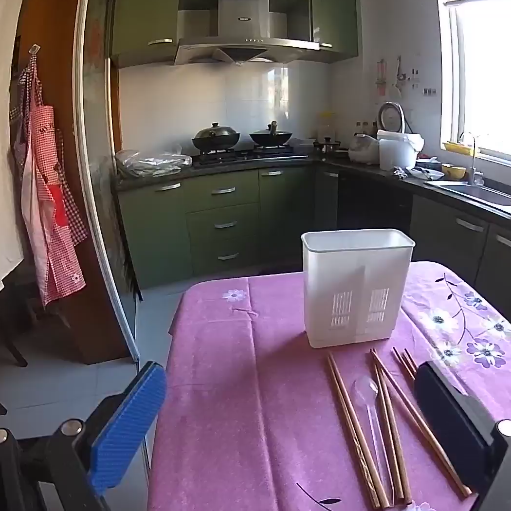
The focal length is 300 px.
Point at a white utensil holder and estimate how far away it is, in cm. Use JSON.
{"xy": [356, 287], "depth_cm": 38.0}
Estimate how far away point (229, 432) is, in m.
0.305
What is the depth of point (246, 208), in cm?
184.9
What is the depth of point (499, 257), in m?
0.852
